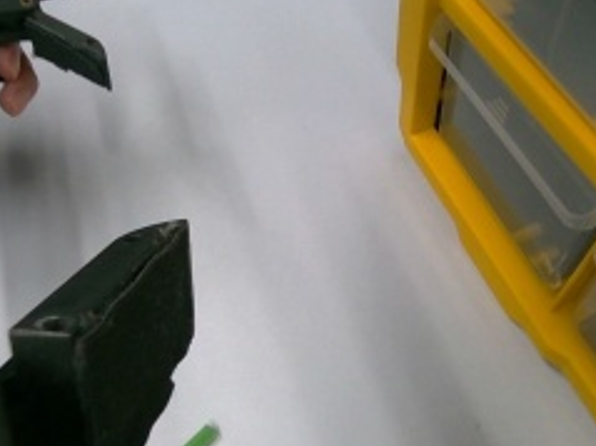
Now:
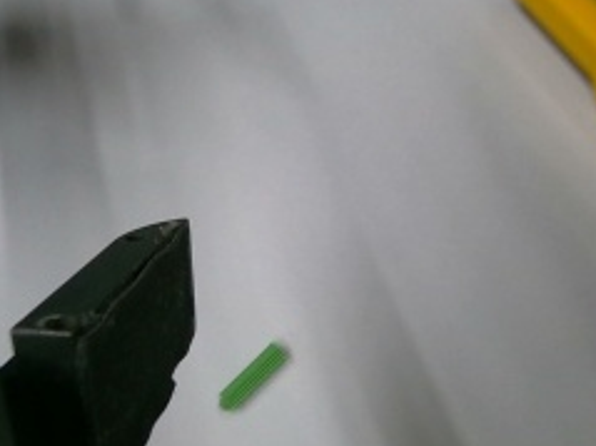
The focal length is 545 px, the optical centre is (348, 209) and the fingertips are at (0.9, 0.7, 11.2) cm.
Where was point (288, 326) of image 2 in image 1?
[220, 411]
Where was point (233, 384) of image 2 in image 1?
out of view
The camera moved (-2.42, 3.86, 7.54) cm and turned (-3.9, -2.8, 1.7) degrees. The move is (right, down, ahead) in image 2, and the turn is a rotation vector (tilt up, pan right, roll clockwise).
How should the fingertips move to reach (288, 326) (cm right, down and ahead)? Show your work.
Same point in image 1: (220, 411)
Lens distortion: small
Corrected for the turn = (220, 411) rotated by (3.9, 2.8, -1.7) degrees = (256, 371)
Shift in y = 371 - 326 = 45 px
Pixels from centre = 371 - 209 = 162 px
Depth = (focal length × move down - pixels from centre × move ahead) / shift = (545 × 3.86 - 162 × 7.54) / 45 = (2103.7 - 1221.48) / 45 = 882.22 / 45 = 19.6 cm
Right of the camera = (x - centre x) × depth / focal length = (288 - 348) × 19.6 / 545 = -2.2 cm
Down from the camera = (y - centre y) × depth / focal length = (326 - 209) × 19.6 / 545 = 4.2 cm
From the fingertips = (right, down, depth) - fingertips = (-2.2, 4.2, 19.6) - (0.9, 0.7, 11.2) = (-3.1, 3.5, 8.4) cm
Is that point where the fingertips would close? no
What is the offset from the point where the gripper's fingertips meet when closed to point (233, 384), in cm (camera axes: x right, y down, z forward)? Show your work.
Same point in image 1: out of view, so can't triangulate
Estimated depth ≈ 17.6 cm
Right of the camera = (x - centre x) × depth / focal length = (233 - 348) × 17.6 / 545 = -3.7 cm
Down from the camera = (y - centre y) × depth / focal length = (384 - 209) × 17.6 / 545 = 5.7 cm
From the fingertips = (right, down, depth) - fingertips = (-3.7, 5.7, 17.6) - (0.9, 0.7, 11.2) = (-4.6, 5.0, 6.4) cm
Is that point where the fingertips would close? no
